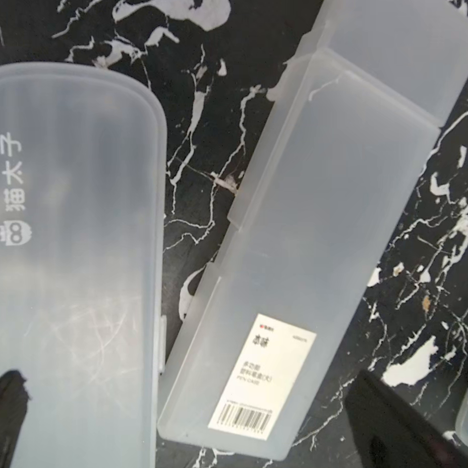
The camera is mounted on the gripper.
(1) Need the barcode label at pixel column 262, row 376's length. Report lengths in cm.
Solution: 5.4
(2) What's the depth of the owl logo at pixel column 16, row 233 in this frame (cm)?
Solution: 12.8
